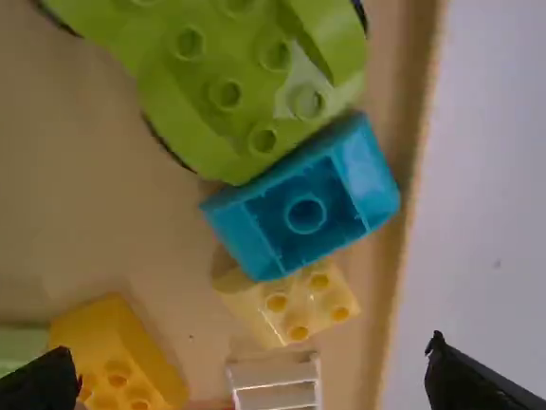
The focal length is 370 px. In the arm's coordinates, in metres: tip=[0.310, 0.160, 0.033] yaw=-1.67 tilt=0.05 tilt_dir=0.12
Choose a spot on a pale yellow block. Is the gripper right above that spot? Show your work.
Pale yellow block: at (299, 306)
Going straight down, the gripper lands at: (253, 286)
Offset right in the picture: about 0.016 m
Offset up in the picture: about -0.008 m
Picture right, in the arm's axes = (cos(yaw), sin(yaw)) = (cos(-1.67), sin(-1.67)) = (-0.099, -0.995)
Picture up, in the arm's axes = (-sin(yaw), cos(yaw)) = (0.995, -0.099)
Move = offset right * picture right + offset up * picture up = 0.016 * (-0.099, -0.995) + (-0.008) * (0.995, -0.099) = (-0.010, -0.015) m
Goal = tip + move = (0.310, 0.160) + (-0.010, -0.015) = (0.300, 0.145) m
Distance to move = sqrt((-0.010)^2 + (-0.015)^2) = 0.018 m
Lined up (within 0.02 m)? 0.018 < 0.02, so yes
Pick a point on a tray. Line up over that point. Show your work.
Tray: at (63, 210)
Going straight down, the gripper lands at: (253, 286)
Offset right in the picture: about -0.070 m
Offset up in the picture: about 0.023 m
Picture right, in the arm's axes = (cos(yaw), sin(yaw)) = (cos(-1.67), sin(-1.67)) = (-0.099, -0.995)
Picture up, in the arm's axes = (-sin(yaw), cos(yaw)) = (0.995, -0.099)
Move = offset right * picture right + offset up * picture up = -0.070 * (-0.099, -0.995) + 0.023 * (0.995, -0.099) = (0.030, 0.067) m
Goal = tip + move = (0.310, 0.160) + (0.030, 0.067) = (0.340, 0.227) m
Distance to move = sqrt(0.030^2 + 0.067^2) = 0.073 m
Lined up before the move (within 0.02 m)? 0.073 >= 0.02, so no
